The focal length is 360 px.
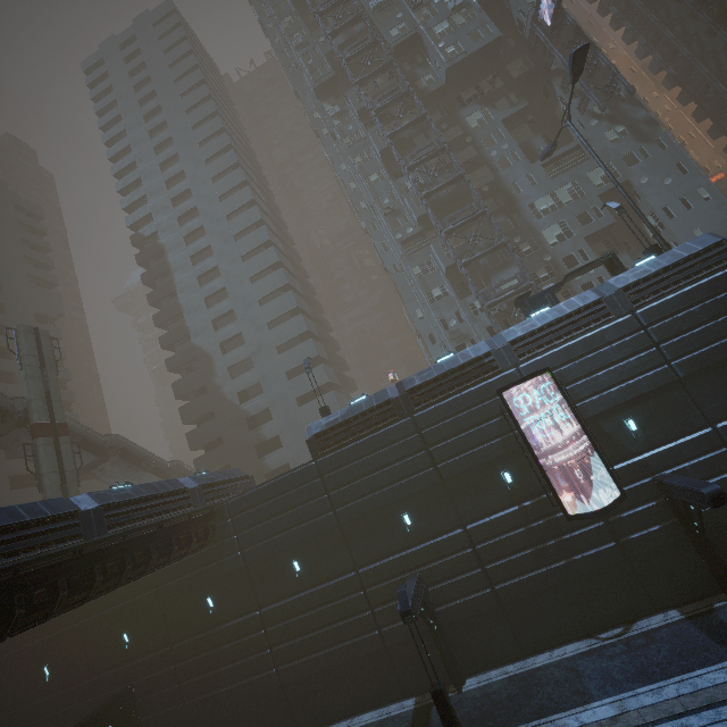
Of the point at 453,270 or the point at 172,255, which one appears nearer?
the point at 453,270

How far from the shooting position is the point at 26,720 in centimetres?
2195

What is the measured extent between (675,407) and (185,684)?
94.8 feet

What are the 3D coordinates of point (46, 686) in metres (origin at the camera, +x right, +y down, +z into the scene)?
(-19.45, 19.80, 22.27)

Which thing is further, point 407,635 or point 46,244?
point 46,244

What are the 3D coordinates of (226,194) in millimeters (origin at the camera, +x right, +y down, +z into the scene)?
(-16639, -20506, 44188)

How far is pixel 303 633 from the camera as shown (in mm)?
18922

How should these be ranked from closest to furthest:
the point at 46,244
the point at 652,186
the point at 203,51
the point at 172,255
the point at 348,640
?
the point at 348,640 < the point at 652,186 < the point at 172,255 < the point at 46,244 < the point at 203,51

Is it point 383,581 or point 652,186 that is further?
point 652,186

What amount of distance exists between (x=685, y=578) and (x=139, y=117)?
70.7m

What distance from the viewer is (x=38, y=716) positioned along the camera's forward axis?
21812 mm

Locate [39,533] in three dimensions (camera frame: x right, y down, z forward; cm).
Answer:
(-1135, 594, 1272)

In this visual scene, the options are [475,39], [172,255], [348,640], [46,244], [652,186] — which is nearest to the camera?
[348,640]

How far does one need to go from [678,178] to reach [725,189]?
34.3 meters

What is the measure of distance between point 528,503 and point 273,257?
34512 mm

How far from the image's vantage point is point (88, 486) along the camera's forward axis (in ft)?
131

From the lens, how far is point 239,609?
66.1 ft

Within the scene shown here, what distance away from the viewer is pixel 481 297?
31531mm

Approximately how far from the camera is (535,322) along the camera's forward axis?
1941cm

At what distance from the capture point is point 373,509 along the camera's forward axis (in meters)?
19.1

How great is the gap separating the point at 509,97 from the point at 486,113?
2.54 meters

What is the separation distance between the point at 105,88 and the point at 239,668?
7235 cm

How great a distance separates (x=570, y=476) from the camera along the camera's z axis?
1731 cm
